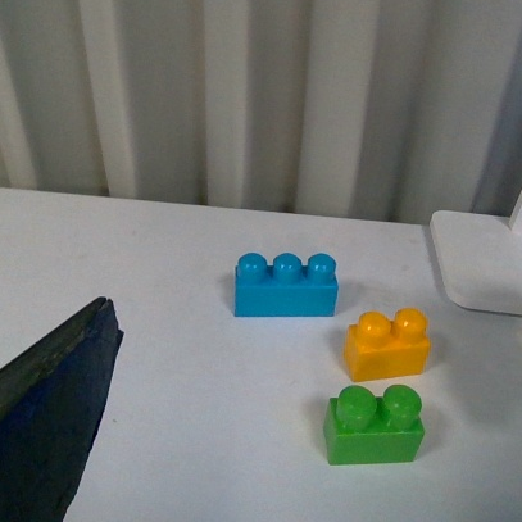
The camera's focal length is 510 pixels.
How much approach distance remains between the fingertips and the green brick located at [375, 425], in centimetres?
16.0 cm along the approach axis.
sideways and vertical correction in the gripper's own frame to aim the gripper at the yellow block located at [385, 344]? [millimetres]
The sideways and vertical offset from the gripper's axis to the yellow block located at [385, 344] is 79 mm right and 230 mm down.
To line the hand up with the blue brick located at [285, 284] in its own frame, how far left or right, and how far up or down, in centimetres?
The alignment correction needed for the blue brick located at [285, 284] in the gripper frame is 0.2 cm left and 22.2 cm down.
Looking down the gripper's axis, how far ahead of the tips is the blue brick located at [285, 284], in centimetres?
Roughly 30.6 cm.
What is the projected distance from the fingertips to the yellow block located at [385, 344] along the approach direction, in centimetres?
23.4 cm ahead.
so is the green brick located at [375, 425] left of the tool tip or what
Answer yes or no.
No.
